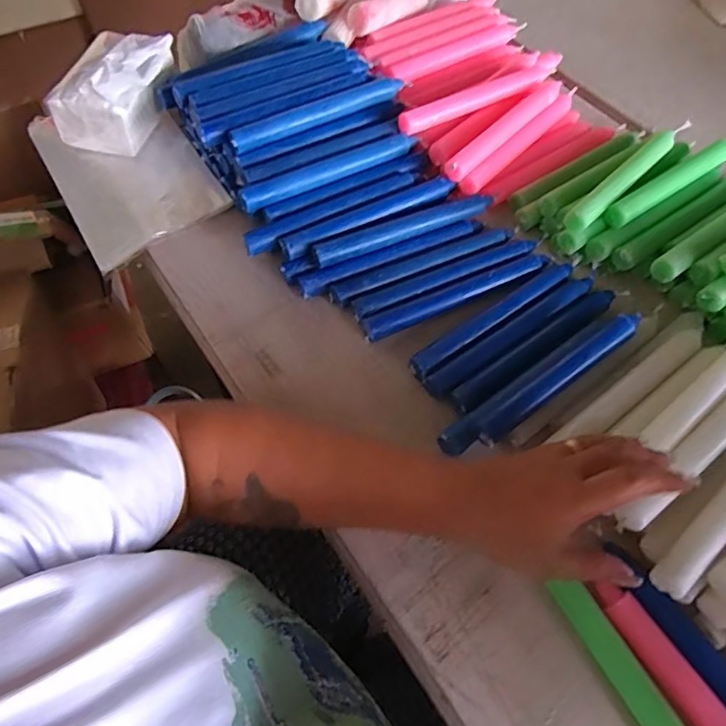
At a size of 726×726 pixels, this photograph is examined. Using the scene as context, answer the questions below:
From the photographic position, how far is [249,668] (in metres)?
0.258

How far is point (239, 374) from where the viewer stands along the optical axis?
46.9 centimetres

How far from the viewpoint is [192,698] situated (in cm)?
22.4

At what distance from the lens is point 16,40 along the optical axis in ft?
5.157

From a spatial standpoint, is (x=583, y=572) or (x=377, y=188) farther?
(x=377, y=188)

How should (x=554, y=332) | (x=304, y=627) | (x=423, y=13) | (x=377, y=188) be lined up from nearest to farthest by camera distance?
(x=304, y=627), (x=554, y=332), (x=377, y=188), (x=423, y=13)

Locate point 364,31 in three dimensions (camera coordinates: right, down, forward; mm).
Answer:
(1, -409, 632)

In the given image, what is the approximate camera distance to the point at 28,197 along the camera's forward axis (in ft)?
2.819

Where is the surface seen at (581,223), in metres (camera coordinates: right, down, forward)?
(0.208, -0.134, 0.498)

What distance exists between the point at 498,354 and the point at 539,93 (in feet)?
1.128

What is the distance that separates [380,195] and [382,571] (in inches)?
14.14

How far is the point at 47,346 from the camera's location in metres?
0.801

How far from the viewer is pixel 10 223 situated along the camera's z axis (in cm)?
71.3

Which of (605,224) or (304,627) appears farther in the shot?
(605,224)

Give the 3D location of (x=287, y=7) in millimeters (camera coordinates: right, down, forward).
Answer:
(-95, -443, 637)

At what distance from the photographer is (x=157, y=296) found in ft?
4.674

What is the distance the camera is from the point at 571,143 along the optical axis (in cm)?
62.0

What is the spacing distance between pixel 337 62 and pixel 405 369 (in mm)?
364

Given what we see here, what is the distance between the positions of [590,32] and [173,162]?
2.096 feet

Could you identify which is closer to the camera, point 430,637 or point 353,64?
point 430,637

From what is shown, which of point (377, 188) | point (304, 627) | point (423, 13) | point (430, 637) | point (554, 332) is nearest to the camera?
point (304, 627)

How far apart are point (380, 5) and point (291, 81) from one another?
18.5 centimetres

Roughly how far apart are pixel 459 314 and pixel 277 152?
0.249 metres
